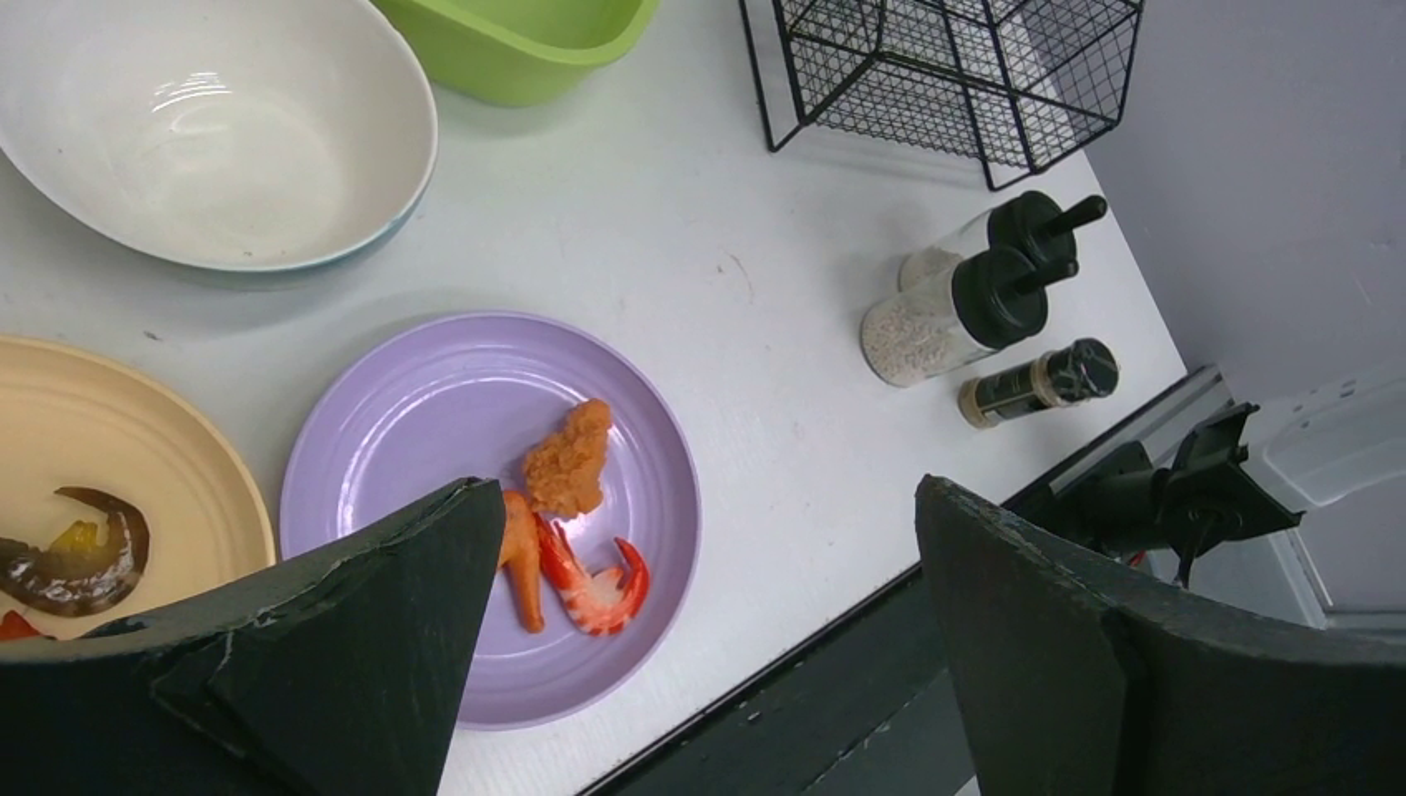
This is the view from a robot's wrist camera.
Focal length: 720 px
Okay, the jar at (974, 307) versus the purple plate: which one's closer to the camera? the purple plate
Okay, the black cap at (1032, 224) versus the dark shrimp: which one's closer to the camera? the dark shrimp
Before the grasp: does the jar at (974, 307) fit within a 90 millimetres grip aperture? yes
